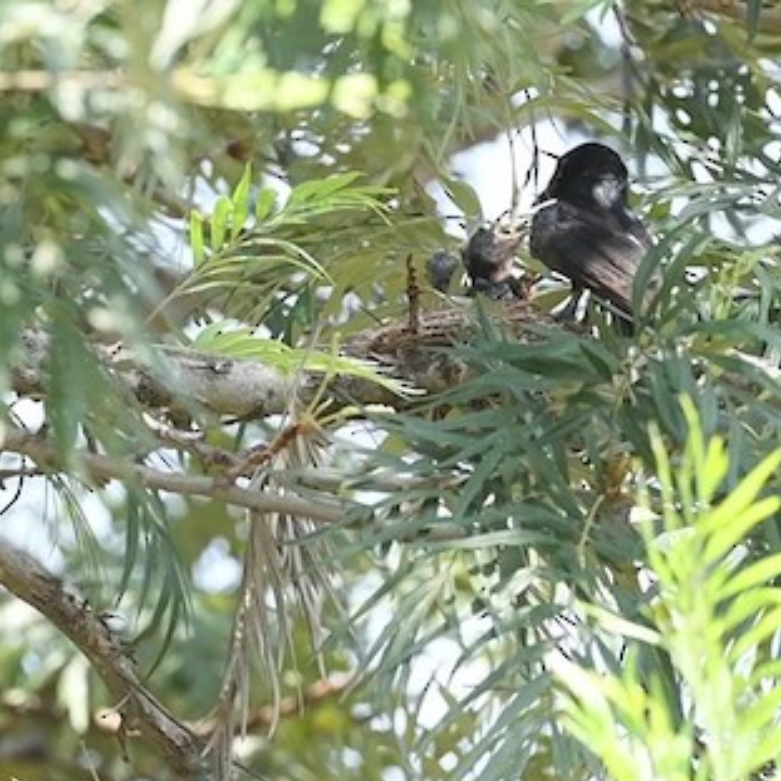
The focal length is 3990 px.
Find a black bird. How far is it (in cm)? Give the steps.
Location: (591, 227)
Endpoints: (573, 151), (626, 330)
Span in the image = sqrt((626 - 573)**2 + (330 - 151)**2) = 187 px
Actual span ~ 14.0 cm
Distance = focal length * actual span / span in the image = 3990 * 14.0 / 187 = 298.7 cm
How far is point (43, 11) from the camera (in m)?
1.985
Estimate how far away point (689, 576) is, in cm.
207.1
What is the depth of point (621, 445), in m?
2.542
